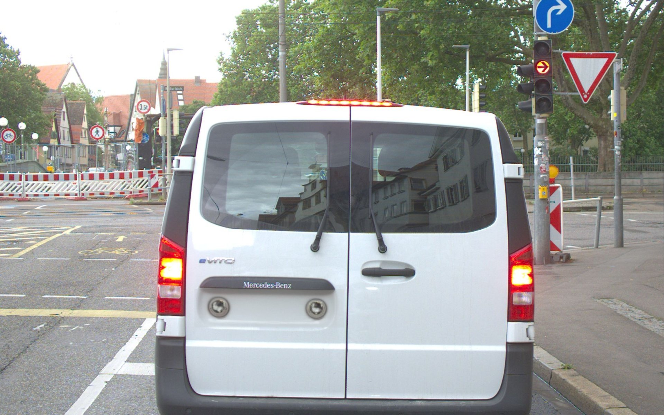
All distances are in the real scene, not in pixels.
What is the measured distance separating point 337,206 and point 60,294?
8.77 m

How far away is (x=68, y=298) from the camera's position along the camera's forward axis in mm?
13212

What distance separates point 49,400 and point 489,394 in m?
3.56

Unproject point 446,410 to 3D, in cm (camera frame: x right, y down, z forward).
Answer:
(54, 95, 547)

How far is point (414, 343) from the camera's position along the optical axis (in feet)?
17.9

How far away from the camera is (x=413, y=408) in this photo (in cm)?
545

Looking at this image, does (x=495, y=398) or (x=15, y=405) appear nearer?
(x=495, y=398)

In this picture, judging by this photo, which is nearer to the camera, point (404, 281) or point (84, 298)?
point (404, 281)

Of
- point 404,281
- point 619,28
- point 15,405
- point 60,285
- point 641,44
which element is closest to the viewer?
point 404,281

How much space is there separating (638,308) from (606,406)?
5.59m

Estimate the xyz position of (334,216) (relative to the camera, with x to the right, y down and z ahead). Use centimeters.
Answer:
(2, 6, 545)

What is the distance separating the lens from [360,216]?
17.9 ft

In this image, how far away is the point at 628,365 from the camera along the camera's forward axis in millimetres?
8977

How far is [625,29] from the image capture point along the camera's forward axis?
175 ft

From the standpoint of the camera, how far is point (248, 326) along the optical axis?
214 inches

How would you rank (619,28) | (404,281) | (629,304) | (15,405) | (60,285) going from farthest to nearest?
(619,28), (60,285), (629,304), (15,405), (404,281)

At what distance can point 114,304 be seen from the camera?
42.0 ft

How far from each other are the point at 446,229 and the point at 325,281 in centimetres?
61

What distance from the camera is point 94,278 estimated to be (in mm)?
15482

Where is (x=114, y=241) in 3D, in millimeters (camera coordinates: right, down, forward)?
(-3890, 694, 21455)

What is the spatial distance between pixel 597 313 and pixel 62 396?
613 centimetres

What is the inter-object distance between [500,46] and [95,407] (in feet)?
142

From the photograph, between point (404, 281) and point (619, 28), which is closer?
point (404, 281)
